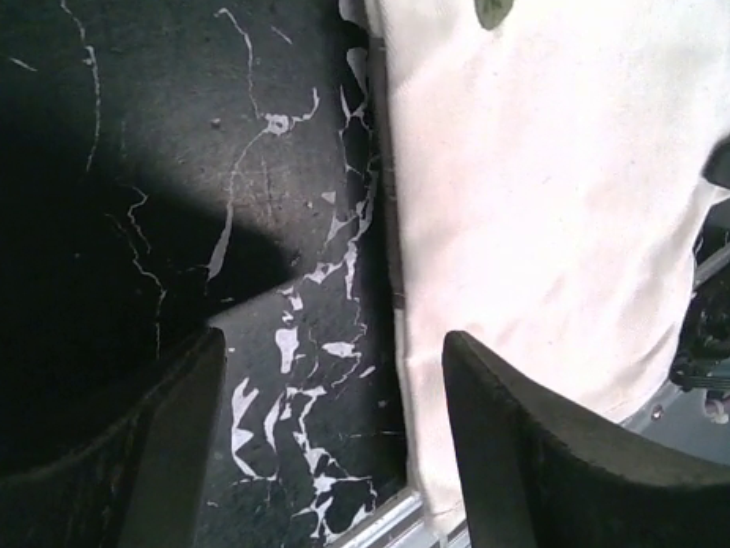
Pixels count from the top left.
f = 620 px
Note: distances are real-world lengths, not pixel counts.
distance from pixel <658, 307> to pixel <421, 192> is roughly 13 cm
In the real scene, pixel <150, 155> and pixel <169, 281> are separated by 3 cm, point to point.
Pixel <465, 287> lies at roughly 18 cm from the camera.
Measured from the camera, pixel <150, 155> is 12 cm away.
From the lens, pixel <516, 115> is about 17 cm away.
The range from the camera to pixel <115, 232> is 13 cm.
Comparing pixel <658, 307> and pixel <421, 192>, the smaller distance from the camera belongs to pixel <421, 192>.
